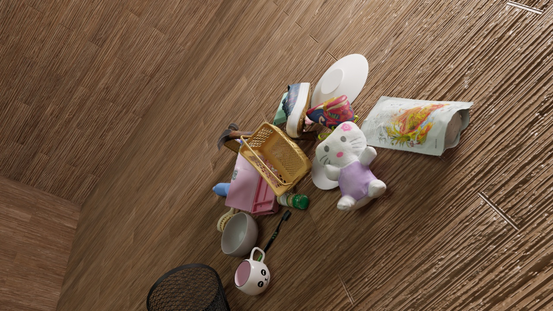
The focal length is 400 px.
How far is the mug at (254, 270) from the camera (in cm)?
106.1
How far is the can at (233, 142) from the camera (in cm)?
148.9
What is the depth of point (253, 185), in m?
1.192
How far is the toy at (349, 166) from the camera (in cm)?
92.8
